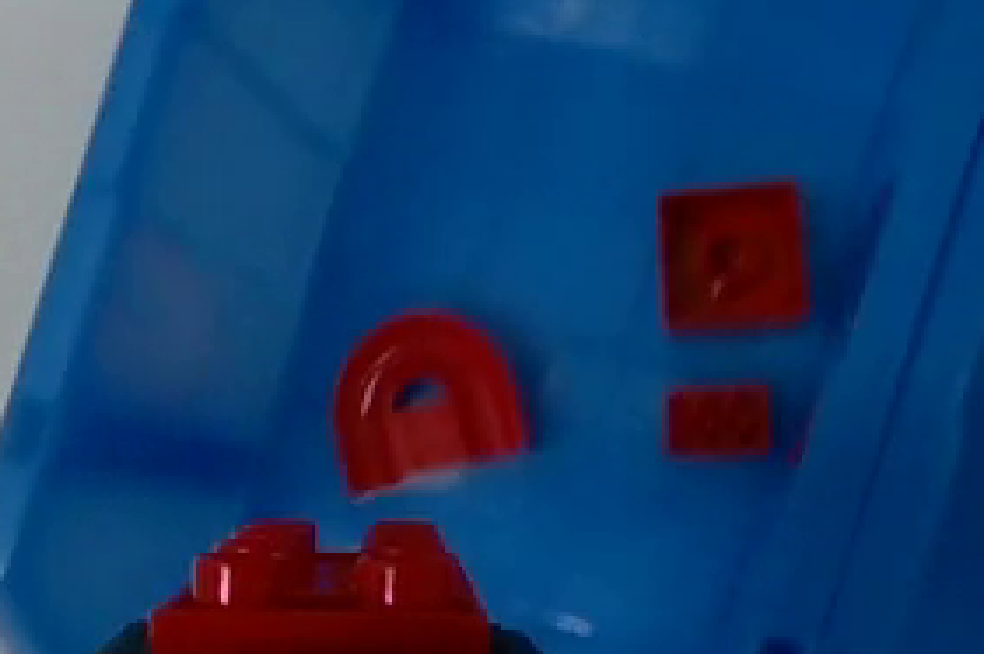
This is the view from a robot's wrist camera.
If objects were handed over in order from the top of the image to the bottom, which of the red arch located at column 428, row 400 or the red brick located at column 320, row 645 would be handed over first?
The red arch
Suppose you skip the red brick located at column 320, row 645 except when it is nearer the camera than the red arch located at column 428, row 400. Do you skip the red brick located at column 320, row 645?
No
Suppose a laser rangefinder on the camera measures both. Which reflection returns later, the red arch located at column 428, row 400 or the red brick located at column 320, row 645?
The red arch
